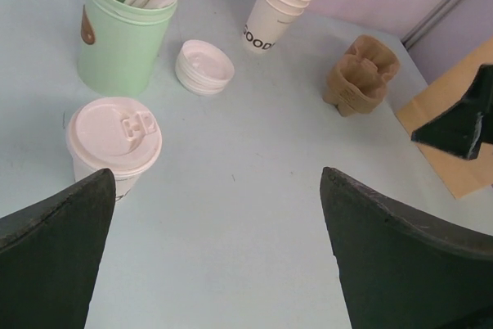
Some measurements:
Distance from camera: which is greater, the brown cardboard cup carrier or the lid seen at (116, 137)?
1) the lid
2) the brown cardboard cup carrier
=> 2)
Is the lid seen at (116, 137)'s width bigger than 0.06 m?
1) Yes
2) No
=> 1)
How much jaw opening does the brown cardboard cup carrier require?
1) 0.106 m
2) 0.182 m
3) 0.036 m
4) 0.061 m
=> 1)
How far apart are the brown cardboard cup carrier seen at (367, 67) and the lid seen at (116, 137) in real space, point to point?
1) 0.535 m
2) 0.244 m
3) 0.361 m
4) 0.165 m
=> 1)
